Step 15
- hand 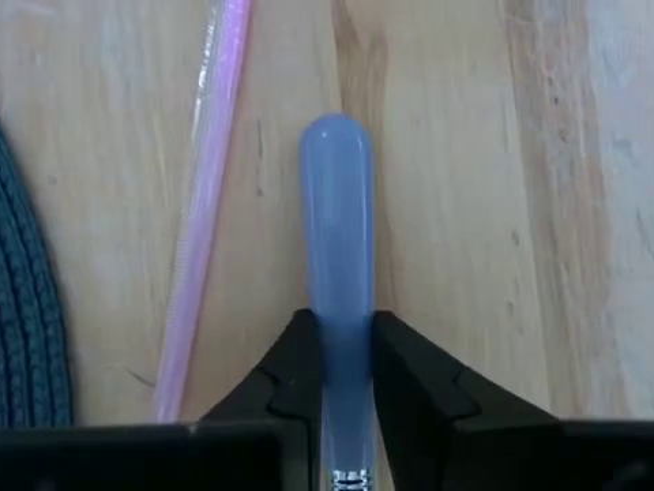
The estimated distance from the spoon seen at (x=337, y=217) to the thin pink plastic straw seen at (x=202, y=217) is 3.1 centimeters.
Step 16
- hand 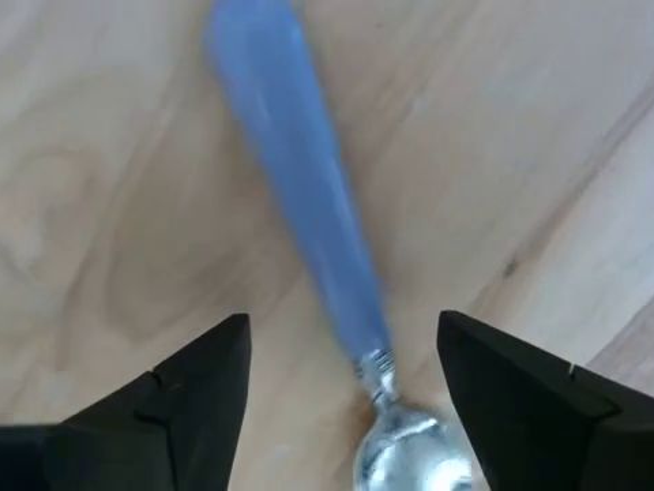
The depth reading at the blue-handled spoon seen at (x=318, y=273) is 11.2 centimeters.
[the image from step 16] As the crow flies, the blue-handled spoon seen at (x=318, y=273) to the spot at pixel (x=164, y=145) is 4.8 centimeters.
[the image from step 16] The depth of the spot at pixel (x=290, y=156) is 9.9 centimeters.
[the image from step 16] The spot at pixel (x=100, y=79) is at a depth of 9.1 centimeters.
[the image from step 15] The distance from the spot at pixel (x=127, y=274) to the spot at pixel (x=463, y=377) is 7.2 centimeters.
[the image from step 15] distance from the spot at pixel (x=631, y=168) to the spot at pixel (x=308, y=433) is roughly 9.9 centimeters
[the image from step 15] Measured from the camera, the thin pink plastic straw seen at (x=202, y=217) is 9.8 centimeters away.
